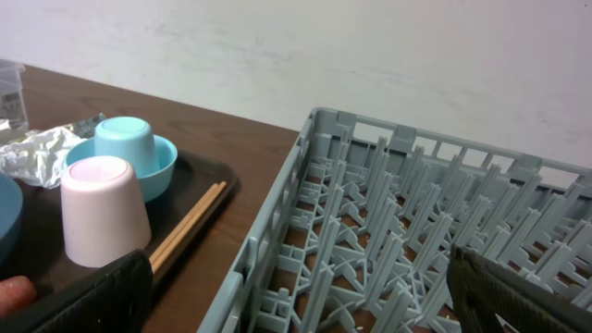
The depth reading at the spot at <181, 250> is 30.0 centimeters.
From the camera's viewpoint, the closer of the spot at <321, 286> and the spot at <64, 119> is the spot at <321, 286>.
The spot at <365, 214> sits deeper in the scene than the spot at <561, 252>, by 12.5 centimeters.
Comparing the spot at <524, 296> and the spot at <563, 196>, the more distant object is the spot at <563, 196>.
